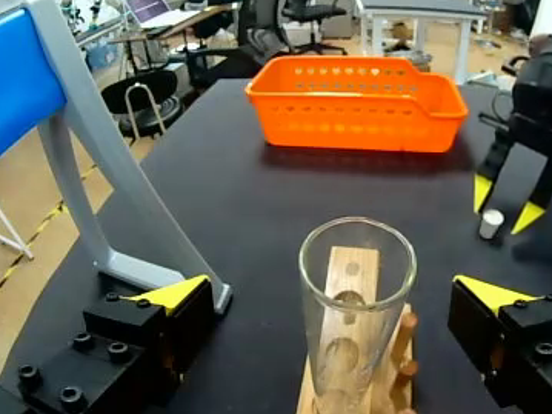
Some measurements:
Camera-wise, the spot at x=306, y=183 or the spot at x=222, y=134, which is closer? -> The spot at x=306, y=183
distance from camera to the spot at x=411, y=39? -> ~293.5 cm
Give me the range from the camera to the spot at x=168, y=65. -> ~247.6 cm
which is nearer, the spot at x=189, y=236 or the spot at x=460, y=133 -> The spot at x=189, y=236
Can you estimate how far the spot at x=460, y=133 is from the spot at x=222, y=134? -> ~37.5 cm
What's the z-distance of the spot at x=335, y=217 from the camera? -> ~34.7 cm
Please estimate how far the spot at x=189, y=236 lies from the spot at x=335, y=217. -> ~16.2 cm
